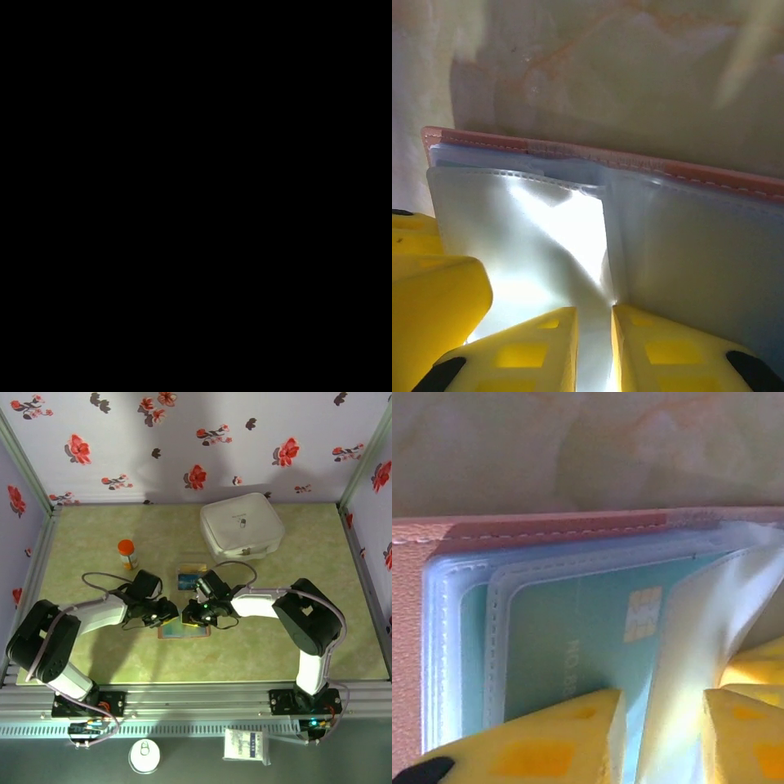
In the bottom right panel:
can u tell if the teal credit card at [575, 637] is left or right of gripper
Left
